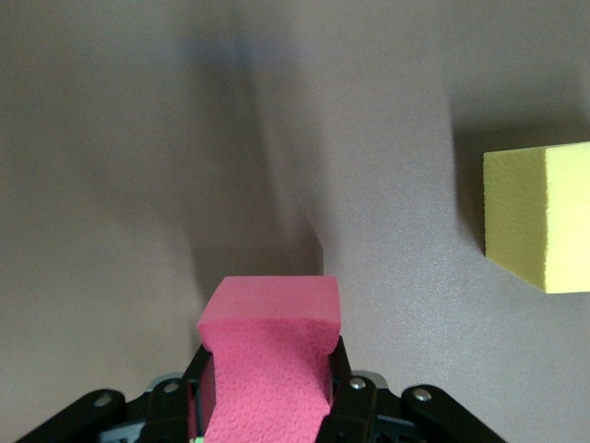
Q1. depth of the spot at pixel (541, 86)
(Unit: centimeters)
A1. Estimated at 18.8 centimeters.

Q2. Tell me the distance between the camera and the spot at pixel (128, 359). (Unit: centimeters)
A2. 23.1 centimeters from the camera.

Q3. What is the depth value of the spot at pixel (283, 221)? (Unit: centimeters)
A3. It's 20.9 centimeters away.

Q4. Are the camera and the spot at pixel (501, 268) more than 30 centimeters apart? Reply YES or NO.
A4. NO.

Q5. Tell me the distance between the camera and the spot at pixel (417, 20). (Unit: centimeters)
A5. It's about 18.8 centimeters away.

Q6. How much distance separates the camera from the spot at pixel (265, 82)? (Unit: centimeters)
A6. Looks like 19.9 centimeters.

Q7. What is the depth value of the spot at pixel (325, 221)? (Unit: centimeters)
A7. Looks like 20.8 centimeters.

